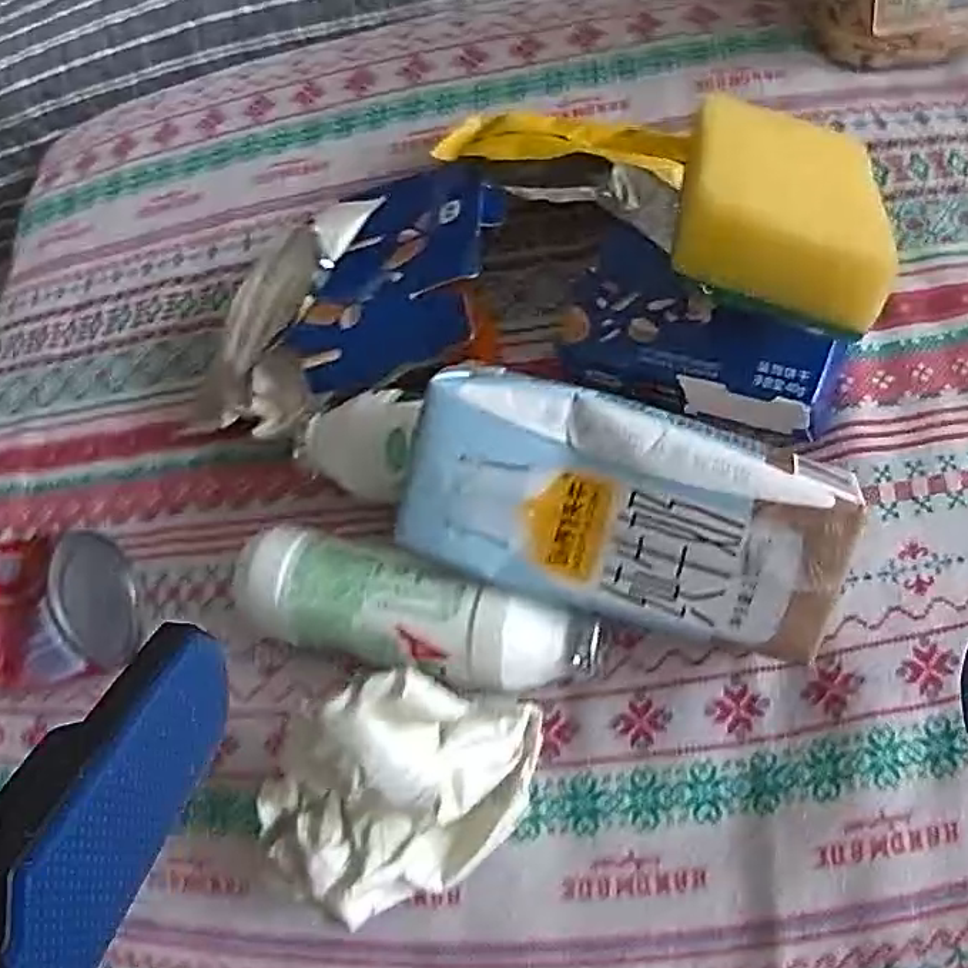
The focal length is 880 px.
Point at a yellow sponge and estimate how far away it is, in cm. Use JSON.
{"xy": [789, 228], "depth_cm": 22.8}
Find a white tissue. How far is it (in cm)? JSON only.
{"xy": [392, 787], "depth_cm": 18.7}
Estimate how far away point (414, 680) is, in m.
0.18
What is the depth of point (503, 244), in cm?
35.2
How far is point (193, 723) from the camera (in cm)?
10.0
